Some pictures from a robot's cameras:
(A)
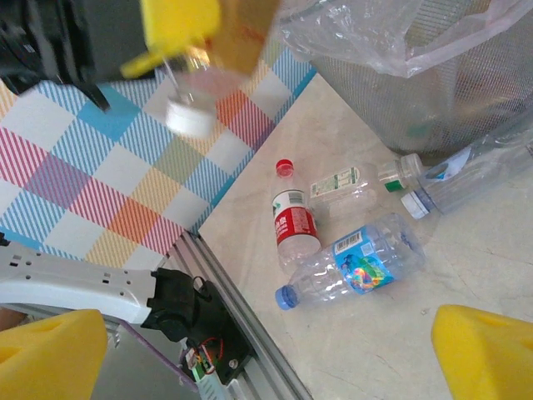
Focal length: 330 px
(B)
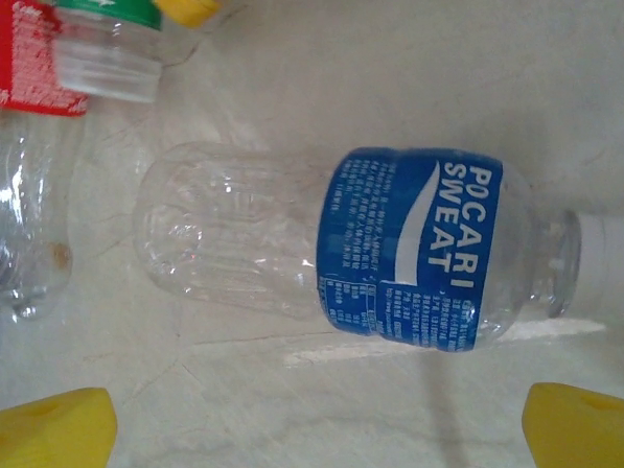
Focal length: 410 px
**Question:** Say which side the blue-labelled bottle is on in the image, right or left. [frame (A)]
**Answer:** Right

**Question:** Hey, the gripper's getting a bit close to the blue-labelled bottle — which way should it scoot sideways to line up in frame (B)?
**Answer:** Right

